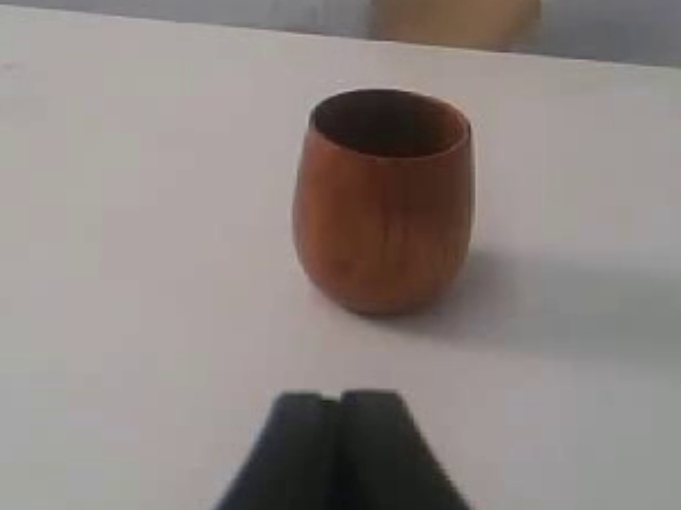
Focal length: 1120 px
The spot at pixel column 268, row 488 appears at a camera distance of 0.095 m.
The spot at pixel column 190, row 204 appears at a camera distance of 0.533 m.
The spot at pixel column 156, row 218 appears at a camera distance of 0.519 m.
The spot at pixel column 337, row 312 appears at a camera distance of 0.465 m.
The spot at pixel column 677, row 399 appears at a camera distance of 0.432 m.
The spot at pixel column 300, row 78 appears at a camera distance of 0.672 m.
